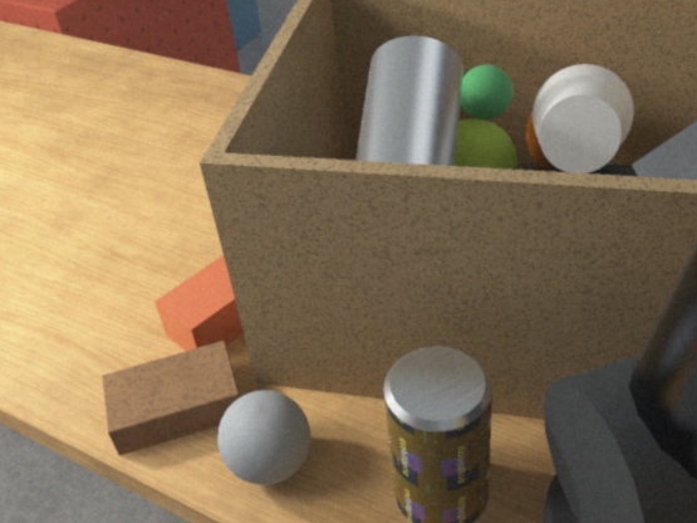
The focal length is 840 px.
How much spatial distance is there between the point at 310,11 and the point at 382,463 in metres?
0.371

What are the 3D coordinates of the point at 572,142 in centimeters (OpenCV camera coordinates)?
(15.3, -8.1, 57.7)

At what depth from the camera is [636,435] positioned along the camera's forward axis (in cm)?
41.4

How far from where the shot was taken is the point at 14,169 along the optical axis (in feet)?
3.138

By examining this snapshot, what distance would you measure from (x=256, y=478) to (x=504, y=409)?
193 millimetres

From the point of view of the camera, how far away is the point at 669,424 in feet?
1.296

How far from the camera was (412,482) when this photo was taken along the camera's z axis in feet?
1.759

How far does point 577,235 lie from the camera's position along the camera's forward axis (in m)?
0.507

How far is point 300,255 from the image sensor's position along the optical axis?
1.881ft

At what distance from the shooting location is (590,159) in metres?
0.577

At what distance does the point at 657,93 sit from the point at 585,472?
412mm

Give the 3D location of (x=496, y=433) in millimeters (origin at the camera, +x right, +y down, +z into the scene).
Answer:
(111, 128, 626)

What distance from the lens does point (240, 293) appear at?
2.015ft

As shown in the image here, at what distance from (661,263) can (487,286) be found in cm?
10.8

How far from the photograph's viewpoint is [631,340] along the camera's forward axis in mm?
555

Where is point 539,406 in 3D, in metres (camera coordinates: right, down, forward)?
(0.142, 0.108, 0.622)

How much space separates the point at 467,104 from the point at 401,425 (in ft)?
0.915
